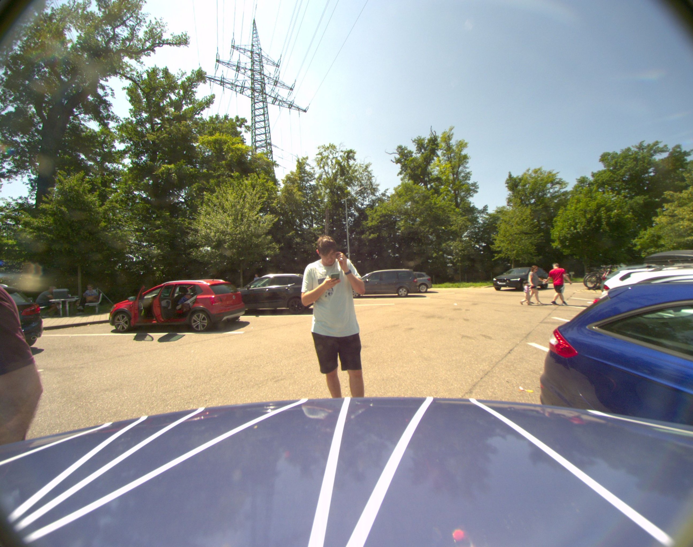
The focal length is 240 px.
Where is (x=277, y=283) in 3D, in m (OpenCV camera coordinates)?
(-2.84, 0.30, 9.75)

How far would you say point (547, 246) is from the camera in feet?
117

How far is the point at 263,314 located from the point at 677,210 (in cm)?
2383

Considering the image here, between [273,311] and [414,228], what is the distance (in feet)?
71.7

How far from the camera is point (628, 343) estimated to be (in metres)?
1.41

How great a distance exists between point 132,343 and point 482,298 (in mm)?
15476

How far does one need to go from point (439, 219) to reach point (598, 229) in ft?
47.9

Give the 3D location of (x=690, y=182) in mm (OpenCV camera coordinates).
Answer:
(19584, -5357, 13896)

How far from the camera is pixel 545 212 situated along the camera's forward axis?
40813 millimetres

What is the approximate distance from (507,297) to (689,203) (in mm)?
12300

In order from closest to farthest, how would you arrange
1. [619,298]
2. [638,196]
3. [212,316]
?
[619,298] < [212,316] < [638,196]

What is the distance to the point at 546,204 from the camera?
3787 centimetres

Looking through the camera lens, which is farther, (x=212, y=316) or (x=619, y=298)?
(x=212, y=316)

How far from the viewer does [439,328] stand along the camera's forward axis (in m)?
7.01

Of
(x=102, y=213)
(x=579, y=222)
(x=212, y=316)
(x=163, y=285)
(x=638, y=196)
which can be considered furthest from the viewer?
(x=638, y=196)

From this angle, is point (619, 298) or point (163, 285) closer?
point (619, 298)

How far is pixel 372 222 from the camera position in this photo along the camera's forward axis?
27.3m

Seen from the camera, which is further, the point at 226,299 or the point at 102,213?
the point at 102,213

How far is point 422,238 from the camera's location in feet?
98.9

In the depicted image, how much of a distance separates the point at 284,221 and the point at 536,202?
3811cm

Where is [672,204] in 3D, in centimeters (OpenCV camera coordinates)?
(1947, -429, 1459)

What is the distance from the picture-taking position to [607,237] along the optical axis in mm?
23464

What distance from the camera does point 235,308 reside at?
7.65m
